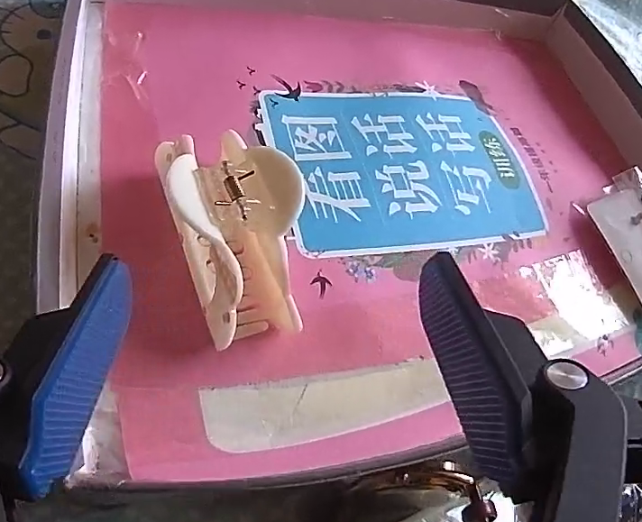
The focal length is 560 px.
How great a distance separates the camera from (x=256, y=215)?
0.156 metres

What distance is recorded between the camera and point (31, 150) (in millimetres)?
179

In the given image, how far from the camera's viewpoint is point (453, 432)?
17.6cm

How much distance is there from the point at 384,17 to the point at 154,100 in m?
0.144

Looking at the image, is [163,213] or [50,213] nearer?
[50,213]

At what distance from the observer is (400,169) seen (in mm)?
226

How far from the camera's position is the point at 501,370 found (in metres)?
0.082

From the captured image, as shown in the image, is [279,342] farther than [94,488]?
Yes

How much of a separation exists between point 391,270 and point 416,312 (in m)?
0.018

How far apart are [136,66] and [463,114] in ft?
0.512

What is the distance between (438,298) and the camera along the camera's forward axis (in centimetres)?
10.6

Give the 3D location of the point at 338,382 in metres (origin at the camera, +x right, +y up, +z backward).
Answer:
(0.006, -0.039, -0.175)

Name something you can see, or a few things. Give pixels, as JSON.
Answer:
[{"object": "box", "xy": [70, 132]}]

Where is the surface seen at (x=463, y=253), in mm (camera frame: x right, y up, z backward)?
(56, 1, -217)

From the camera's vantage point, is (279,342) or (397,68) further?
(397,68)

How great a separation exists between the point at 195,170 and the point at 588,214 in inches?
7.61

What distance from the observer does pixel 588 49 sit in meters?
0.304

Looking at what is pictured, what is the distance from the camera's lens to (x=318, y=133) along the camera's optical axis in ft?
0.741
